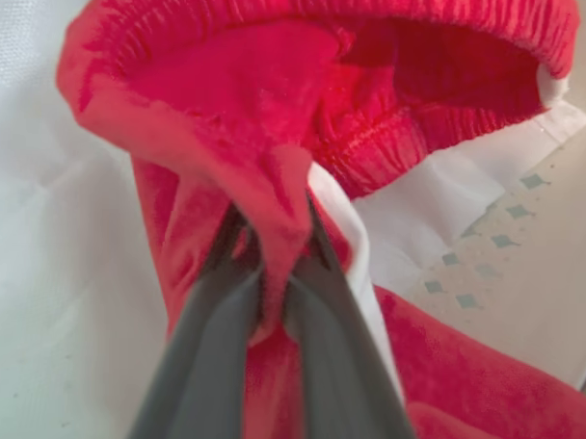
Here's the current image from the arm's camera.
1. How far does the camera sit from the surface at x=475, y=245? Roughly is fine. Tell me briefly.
Around 19 centimetres.
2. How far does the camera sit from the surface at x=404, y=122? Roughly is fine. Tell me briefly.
Around 15 centimetres.
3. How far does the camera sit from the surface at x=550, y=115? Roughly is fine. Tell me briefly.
Around 17 centimetres.
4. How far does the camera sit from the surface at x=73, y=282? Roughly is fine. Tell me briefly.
Around 16 centimetres.
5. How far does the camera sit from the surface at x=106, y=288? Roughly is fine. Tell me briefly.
Around 17 centimetres.
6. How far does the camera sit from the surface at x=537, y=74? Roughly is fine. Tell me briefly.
Around 14 centimetres.
